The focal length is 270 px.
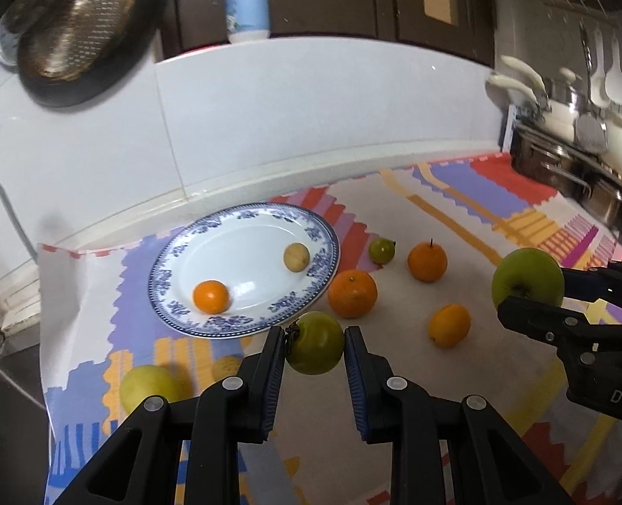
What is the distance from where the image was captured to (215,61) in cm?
25.4

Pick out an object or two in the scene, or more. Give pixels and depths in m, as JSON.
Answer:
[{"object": "small green fruit", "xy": [315, 347], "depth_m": 0.105}]

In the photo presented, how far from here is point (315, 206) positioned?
373 mm

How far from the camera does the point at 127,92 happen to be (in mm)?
227

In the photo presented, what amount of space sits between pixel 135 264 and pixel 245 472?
292mm

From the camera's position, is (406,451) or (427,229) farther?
(427,229)

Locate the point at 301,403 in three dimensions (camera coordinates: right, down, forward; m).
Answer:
(-0.007, 0.104, 0.163)

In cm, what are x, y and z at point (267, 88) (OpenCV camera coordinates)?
(-5.7, -21.8, 30.2)

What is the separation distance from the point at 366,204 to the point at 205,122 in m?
0.25

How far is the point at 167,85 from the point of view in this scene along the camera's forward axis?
247mm

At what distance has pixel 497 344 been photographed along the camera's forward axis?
0.18m

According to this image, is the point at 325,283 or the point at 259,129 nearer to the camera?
the point at 325,283

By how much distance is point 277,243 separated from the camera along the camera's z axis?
0.30 m

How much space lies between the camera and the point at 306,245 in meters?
0.29

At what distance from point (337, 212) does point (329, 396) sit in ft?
0.81

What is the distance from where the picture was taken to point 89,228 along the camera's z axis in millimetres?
295

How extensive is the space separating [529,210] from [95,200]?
0.69 metres

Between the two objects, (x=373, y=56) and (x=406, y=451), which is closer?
(x=406, y=451)
